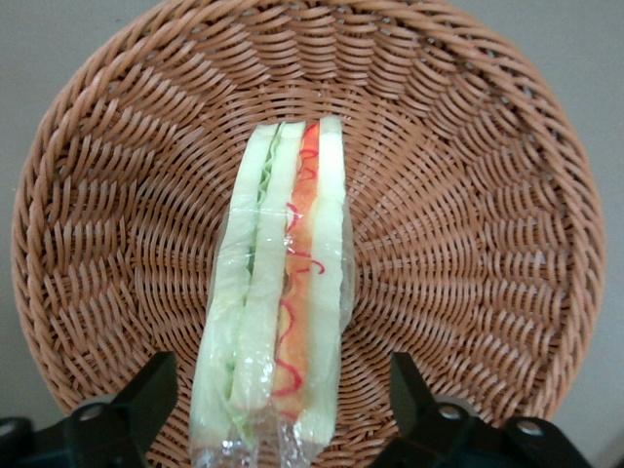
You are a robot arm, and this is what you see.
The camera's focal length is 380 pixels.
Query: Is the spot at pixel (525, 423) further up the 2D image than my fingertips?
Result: no
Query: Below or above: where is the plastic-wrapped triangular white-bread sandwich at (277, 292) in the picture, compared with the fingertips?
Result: above
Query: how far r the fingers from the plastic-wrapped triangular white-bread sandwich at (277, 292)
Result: 1.7 in
